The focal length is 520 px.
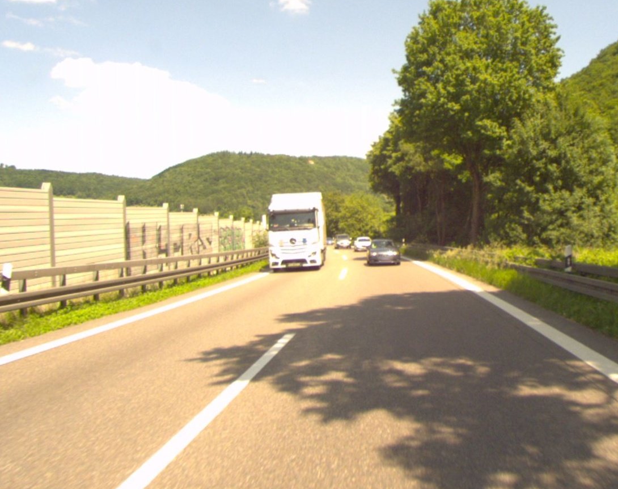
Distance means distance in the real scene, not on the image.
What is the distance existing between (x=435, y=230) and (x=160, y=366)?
45154mm

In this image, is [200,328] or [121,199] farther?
[121,199]

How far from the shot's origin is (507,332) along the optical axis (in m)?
7.98

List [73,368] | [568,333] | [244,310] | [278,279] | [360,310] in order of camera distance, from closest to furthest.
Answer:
[568,333], [73,368], [360,310], [244,310], [278,279]

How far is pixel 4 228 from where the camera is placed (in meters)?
13.5

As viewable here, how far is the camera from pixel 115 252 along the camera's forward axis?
1850cm

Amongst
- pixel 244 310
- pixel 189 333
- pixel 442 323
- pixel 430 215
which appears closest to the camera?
pixel 442 323

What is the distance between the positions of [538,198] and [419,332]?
19075 mm

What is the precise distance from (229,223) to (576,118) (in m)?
21.1

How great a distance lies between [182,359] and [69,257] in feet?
30.2

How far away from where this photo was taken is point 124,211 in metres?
19.0

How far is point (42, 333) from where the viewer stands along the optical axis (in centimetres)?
1096

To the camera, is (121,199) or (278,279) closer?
(121,199)

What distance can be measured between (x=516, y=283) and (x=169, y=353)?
331 inches

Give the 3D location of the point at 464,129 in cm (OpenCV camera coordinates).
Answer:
(850, -620, 2665)

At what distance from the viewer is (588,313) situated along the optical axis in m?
7.93

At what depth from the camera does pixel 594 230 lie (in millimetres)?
22460

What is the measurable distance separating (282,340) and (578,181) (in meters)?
21.2

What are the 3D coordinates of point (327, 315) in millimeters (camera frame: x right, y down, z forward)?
(512, 1558, 11399)

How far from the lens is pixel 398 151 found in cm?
5105

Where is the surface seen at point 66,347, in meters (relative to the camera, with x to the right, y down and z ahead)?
(-4.06, 1.78, 9.90)

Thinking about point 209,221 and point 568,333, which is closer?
point 568,333

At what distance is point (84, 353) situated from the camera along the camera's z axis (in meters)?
9.15
